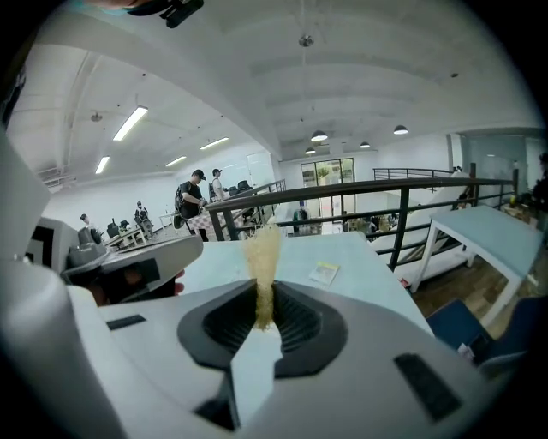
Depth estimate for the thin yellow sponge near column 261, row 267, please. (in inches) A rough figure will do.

4 inches.

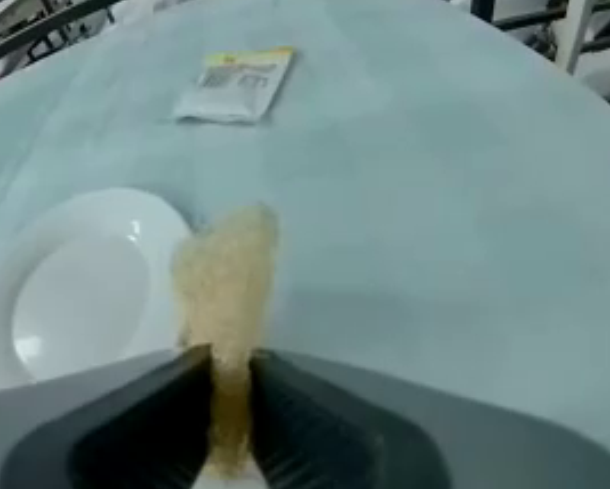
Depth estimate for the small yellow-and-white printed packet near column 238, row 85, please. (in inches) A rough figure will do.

11 inches.

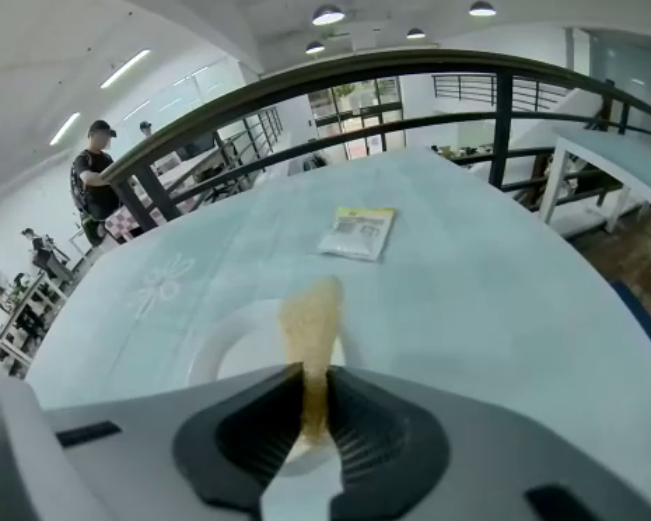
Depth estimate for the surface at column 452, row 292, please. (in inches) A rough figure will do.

7 inches.

